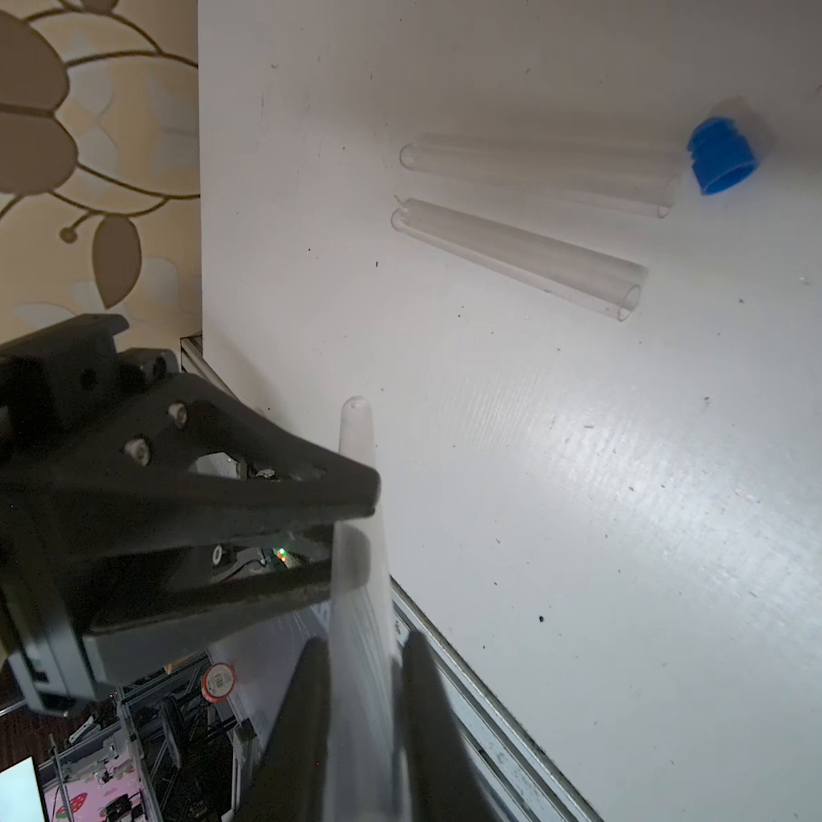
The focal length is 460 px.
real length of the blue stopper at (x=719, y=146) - 2.2 cm
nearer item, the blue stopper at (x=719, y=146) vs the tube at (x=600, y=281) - the blue stopper
